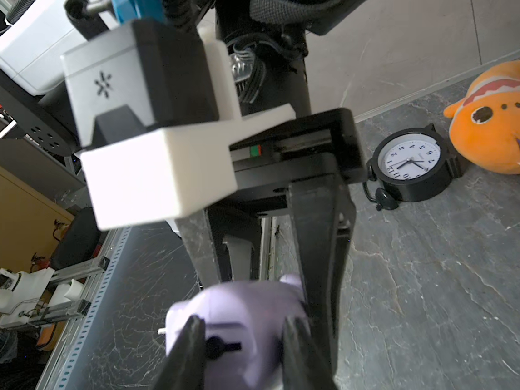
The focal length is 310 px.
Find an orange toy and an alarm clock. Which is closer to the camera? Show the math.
Orange toy: at (513, 128), depth ≈ 34.2 cm
Alarm clock: at (413, 164), depth ≈ 44.8 cm
Compare the depths: 34.2 < 44.8
Closer: orange toy
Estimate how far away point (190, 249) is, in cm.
16.4
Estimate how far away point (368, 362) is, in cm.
35.8
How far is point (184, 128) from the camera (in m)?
0.081
